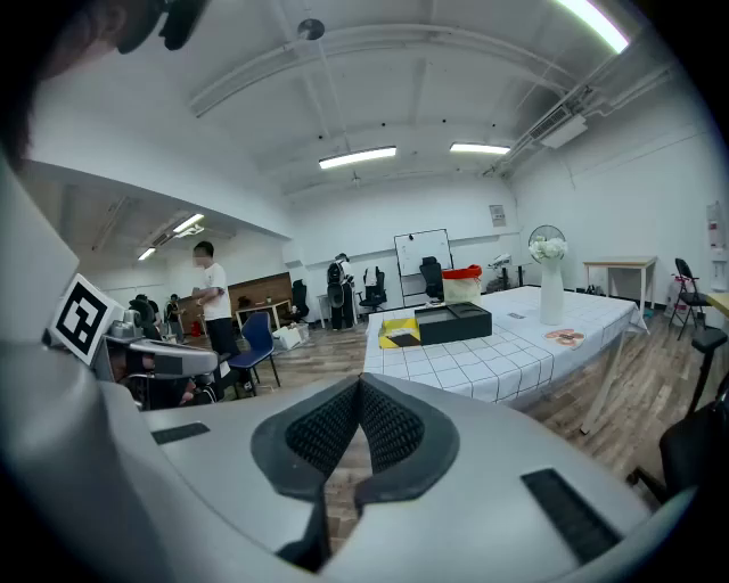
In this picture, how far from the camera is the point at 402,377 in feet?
Close to 1.3 ft.

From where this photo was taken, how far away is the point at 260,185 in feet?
I'd estimate 9.0 ft.

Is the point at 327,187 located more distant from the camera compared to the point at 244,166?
Yes

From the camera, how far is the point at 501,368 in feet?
Somewhere near 1.1 ft.

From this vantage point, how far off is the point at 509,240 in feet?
Somewhere near 11.6 ft.

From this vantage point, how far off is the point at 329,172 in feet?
Maybe 10.7 ft.

